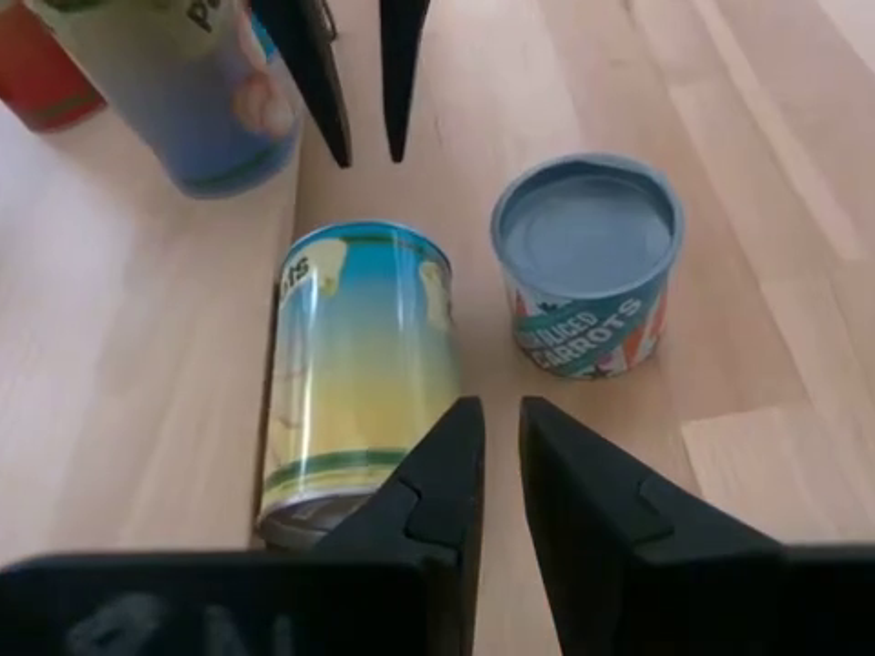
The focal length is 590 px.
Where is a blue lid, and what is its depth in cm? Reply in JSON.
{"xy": [587, 217], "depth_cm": 21.1}
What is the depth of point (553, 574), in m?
0.09
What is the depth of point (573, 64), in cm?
33.9
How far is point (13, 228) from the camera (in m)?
0.28
